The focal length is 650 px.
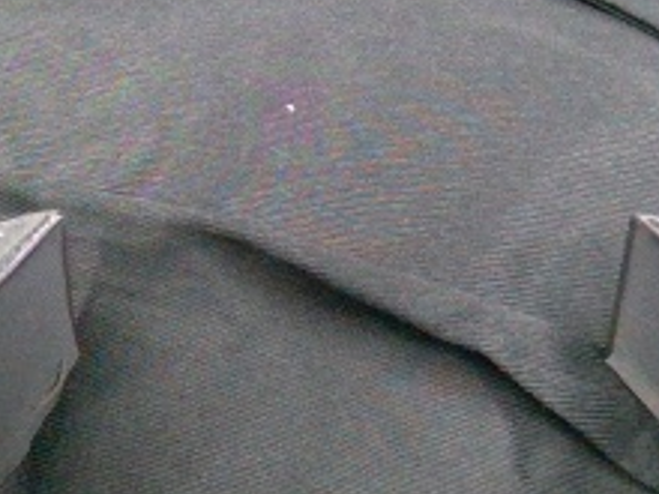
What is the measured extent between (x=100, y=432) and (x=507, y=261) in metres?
0.063

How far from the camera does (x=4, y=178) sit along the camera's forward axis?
9.7cm

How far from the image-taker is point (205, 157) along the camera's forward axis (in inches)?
4.16

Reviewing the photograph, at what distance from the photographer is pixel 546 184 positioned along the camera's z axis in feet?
0.339

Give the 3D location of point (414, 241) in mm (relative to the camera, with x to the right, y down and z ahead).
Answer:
(13, -1, 99)

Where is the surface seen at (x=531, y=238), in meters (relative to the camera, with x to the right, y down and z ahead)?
(0.030, -0.001, 0.100)

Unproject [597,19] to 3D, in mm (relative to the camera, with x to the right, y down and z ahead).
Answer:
(51, -44, 126)

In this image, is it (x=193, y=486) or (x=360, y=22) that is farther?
(x=360, y=22)

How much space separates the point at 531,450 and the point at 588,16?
0.084 metres

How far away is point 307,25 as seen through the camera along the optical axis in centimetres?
11.7

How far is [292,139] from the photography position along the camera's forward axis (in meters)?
0.105

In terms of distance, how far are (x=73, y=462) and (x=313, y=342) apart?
36mm

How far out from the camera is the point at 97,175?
9.8 cm

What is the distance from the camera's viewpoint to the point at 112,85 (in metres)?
0.104

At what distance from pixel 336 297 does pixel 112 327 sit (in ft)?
0.109

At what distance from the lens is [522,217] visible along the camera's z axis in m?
0.101

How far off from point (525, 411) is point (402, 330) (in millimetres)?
20

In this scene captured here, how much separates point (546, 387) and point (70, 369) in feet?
0.212

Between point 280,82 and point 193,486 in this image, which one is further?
point 280,82

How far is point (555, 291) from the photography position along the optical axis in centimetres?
9.8
